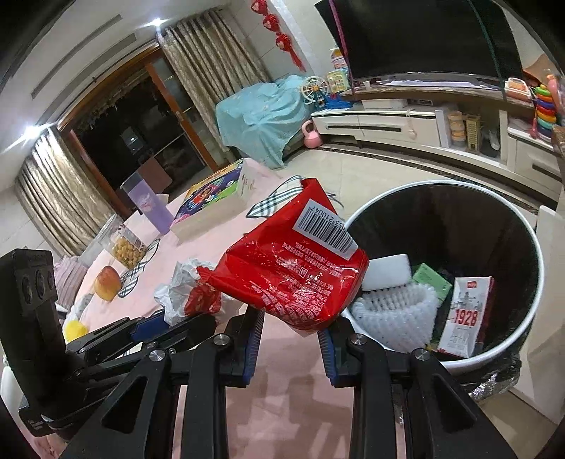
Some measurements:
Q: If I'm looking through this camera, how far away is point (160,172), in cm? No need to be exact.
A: Roughly 328 cm
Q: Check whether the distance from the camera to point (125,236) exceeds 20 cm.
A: Yep
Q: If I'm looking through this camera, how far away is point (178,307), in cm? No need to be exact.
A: Roughly 13 cm
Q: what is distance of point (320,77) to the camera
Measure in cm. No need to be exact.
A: Roughly 146 cm
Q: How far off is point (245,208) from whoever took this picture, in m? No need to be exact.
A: Roughly 0.41 m
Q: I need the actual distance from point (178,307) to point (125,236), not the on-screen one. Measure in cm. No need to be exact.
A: Roughly 52 cm
